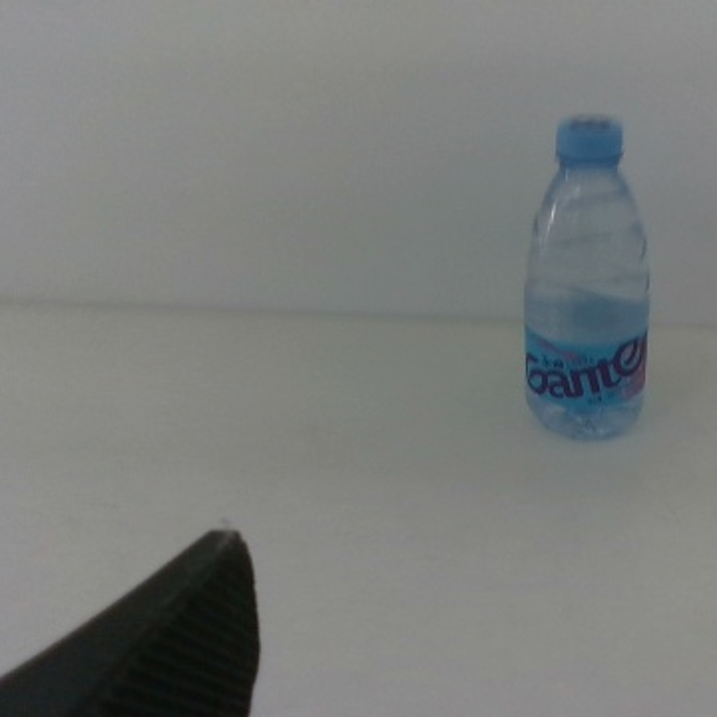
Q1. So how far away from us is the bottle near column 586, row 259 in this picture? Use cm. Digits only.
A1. 43.0

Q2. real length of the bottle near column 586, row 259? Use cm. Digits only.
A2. 16.4

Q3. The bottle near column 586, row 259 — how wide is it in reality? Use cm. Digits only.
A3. 6.0

